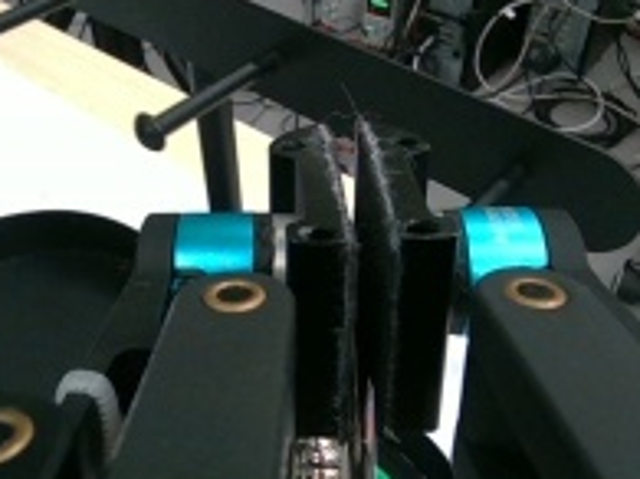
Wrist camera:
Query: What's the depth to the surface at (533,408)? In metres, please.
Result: about 0.065 metres
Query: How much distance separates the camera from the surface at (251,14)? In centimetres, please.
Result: about 17.5 centimetres
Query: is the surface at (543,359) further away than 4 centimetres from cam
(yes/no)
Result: yes
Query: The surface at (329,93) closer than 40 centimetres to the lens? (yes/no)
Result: yes
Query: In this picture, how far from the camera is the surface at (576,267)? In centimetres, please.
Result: about 9.2 centimetres
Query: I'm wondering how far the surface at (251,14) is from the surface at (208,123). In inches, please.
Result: about 2.0 inches
